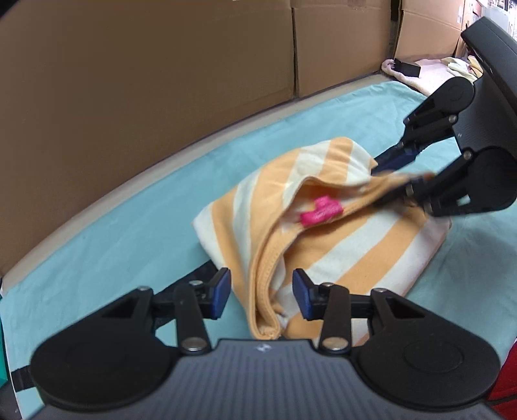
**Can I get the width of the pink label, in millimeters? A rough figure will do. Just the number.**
20

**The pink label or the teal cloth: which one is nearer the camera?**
pink label

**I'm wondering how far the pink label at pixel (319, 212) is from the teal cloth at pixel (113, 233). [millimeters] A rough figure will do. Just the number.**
250

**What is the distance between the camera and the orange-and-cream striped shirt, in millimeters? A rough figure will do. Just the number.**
204

